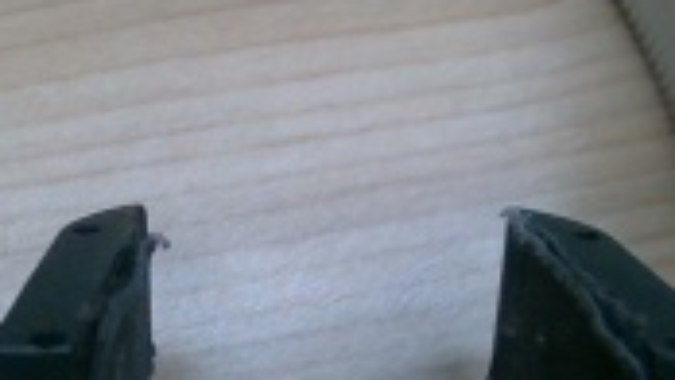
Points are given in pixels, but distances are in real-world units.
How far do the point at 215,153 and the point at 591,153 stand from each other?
58 millimetres

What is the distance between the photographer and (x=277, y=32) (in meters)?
0.14

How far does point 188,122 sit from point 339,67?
2.7 centimetres

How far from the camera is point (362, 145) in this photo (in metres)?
0.13

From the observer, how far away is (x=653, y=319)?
0.247 ft

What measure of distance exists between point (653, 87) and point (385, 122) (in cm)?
4.5

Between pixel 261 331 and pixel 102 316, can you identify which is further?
pixel 261 331

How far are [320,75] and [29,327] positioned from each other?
0.08m

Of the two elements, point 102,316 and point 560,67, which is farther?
point 560,67

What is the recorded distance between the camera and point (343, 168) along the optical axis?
131 millimetres

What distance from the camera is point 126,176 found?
127 millimetres

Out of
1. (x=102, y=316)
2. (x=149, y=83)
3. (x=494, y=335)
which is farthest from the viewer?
(x=149, y=83)

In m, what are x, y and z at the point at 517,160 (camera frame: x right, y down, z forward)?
(0.027, -0.004, 0.134)

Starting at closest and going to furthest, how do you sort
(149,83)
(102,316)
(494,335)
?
(102,316) → (494,335) → (149,83)

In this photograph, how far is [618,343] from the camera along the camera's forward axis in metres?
0.07

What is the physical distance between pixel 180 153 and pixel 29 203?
0.02 meters

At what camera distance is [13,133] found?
0.13 metres

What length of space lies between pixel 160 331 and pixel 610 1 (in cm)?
9.6

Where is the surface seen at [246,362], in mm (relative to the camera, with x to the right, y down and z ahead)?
(-13, 24, 114)

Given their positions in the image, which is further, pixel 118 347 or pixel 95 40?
pixel 95 40

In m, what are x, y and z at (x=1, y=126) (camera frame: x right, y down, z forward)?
(-0.054, -0.010, 0.130)

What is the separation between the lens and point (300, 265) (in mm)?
122

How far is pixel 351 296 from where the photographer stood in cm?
12.0
